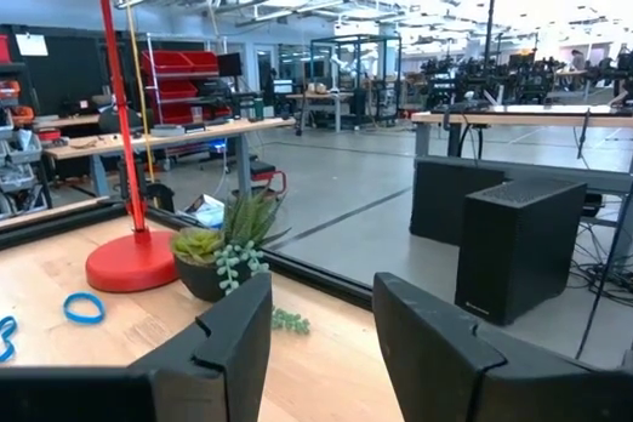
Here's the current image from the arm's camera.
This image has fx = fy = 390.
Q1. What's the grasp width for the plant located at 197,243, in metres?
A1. 0.057 m

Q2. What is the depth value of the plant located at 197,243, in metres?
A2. 0.435 m

